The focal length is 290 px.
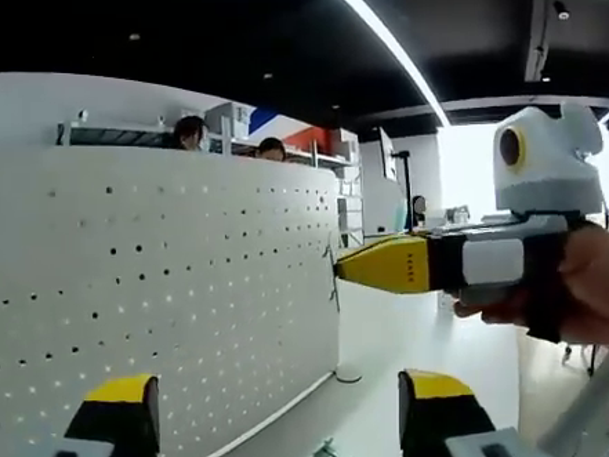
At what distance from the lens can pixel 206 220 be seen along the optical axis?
0.29 metres

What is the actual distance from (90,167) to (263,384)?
1.095 ft

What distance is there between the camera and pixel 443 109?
429.4cm

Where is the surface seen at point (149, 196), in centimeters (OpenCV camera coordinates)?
(-13.7, -3.0, 23.4)

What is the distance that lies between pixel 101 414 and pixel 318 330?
1.410 feet

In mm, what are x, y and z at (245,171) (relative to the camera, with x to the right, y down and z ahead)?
(-68, -66, 330)

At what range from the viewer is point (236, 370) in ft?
1.04

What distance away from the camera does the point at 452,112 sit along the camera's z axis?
15.464ft

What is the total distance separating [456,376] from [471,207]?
5.26 metres

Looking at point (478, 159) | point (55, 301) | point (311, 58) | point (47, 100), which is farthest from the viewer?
point (478, 159)

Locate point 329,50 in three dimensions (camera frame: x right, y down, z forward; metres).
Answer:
(0.320, -1.974, 2.809)

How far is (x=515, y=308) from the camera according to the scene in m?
0.16

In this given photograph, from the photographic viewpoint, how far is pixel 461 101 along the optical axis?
4.17 meters

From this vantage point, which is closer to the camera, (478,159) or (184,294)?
(184,294)

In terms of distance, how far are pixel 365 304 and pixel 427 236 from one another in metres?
0.82

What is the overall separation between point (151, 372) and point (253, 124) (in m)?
3.96

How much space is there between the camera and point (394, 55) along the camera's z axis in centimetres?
247.7

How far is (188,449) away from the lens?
0.812 feet

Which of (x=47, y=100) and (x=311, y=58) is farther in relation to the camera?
(x=311, y=58)

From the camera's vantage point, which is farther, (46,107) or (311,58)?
(311,58)

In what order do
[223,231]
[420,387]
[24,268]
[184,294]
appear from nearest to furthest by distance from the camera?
[420,387] < [24,268] < [184,294] < [223,231]

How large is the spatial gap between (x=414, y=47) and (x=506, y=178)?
3695 millimetres

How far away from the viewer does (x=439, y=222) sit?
370.6cm
